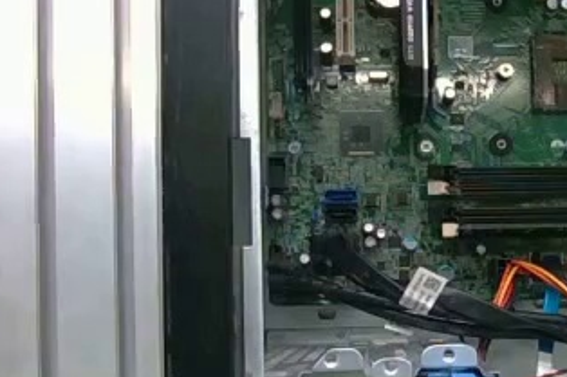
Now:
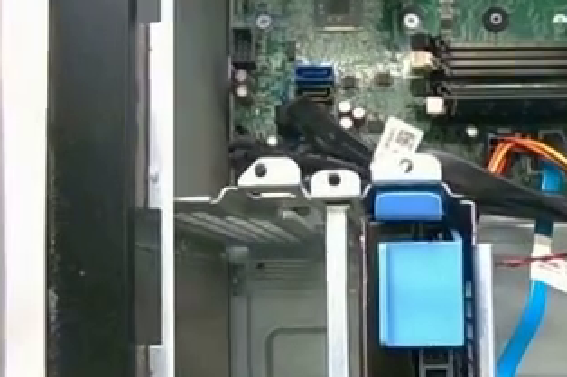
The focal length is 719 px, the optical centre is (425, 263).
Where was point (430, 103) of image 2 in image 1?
[445, 227]
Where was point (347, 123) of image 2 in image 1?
[371, 242]
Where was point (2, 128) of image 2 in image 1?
[54, 238]
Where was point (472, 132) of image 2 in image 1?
[481, 249]
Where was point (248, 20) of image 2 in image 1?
[280, 145]
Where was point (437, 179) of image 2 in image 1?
[474, 364]
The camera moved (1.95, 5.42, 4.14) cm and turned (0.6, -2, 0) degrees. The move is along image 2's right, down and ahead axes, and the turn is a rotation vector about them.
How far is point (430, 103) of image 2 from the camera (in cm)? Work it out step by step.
Match in image 1: (445, 227)
Lens distortion: small
Without the rotation = (445, 227) rotated by (-0.6, 2, 0) degrees = (470, 234)
Parallax in y = 234 − 103 = 131 px
Pixels from centre = 234 − 263 = -29 px
Depth = (focal length × move down − pixels from centre × move ahead) / parallax = (719 × 5.42 − (-29) × 4.14) / 131 = (3896.98 − (-120.06)) / 131 = 4017.04 / 131 = 30.7 cm
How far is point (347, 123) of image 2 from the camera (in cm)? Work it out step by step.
Match in image 1: (371, 242)
Lens distortion: small
Without the rotation = (371, 242) rotated by (-0.6, 2, 0) degrees = (396, 250)
Parallax in y = 250 − 123 = 127 px
Pixels from centre = 250 − 263 = -13 px
Depth = (focal length × move down − pixels from centre × move ahead) / parallax = (719 × 5.42 − (-13) × 4.14) / 127 = (3896.98 − (-53.82)) / 127 = 3950.8 / 127 = 31.1 cm
